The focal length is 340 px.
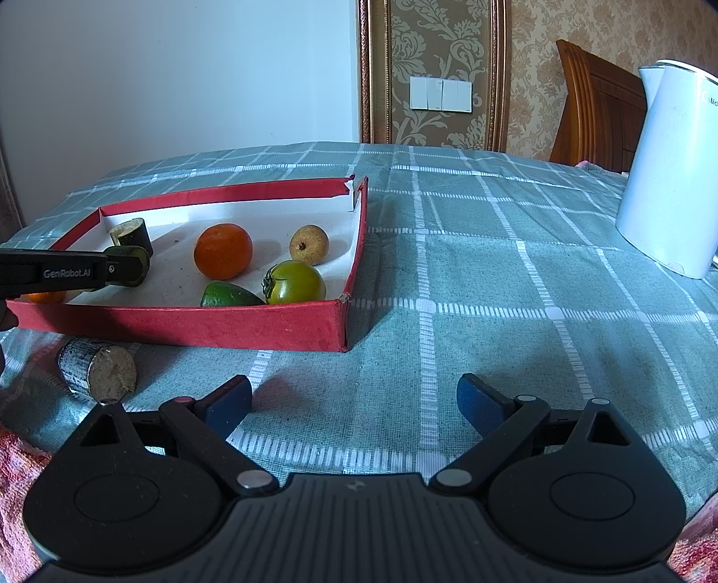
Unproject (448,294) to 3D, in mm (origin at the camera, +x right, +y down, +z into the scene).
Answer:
(59, 2, 220)

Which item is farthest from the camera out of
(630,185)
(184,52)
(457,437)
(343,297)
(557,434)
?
(184,52)

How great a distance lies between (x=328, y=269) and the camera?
0.796ft

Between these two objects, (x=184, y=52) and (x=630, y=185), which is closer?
(x=630, y=185)

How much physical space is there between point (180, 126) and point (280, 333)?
89.5 cm

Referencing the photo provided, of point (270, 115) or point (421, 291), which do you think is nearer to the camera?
point (421, 291)

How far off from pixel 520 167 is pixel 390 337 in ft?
1.54

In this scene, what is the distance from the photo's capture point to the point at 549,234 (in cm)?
29.9

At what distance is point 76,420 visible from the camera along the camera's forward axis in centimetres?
12.9

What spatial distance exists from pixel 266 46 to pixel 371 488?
95.7 cm

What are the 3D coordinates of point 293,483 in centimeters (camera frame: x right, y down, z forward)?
(-1.2, 3.5, 5.4)

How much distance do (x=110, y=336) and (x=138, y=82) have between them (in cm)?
90.6

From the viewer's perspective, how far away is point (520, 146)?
2.989 feet

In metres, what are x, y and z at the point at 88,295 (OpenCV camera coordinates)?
(-0.231, 0.002, 0.222)

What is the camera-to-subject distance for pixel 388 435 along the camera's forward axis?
13.7 cm

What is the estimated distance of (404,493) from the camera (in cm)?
5.2

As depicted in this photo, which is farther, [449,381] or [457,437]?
[449,381]

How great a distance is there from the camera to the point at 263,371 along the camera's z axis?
0.17 m

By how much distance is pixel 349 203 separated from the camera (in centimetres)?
31.6

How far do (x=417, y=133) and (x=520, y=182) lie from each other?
1.523 feet

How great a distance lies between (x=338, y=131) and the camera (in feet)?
2.82

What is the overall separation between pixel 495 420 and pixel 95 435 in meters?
0.12

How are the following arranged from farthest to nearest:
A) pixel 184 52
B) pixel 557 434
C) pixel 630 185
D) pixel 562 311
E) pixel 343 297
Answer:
1. pixel 184 52
2. pixel 630 185
3. pixel 562 311
4. pixel 343 297
5. pixel 557 434
